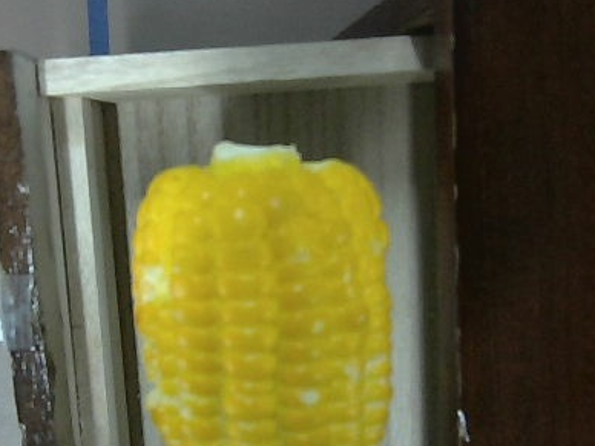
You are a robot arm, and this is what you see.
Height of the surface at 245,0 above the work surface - 0.0 cm
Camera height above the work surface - 37.2 cm
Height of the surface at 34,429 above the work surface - 19.2 cm
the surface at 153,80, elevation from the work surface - 17.6 cm
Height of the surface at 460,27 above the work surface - 21.2 cm
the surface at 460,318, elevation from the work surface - 21.2 cm
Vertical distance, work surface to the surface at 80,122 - 16.3 cm
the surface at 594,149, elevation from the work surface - 21.2 cm
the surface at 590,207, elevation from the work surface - 21.2 cm
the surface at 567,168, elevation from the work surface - 21.2 cm
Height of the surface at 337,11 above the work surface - 0.0 cm
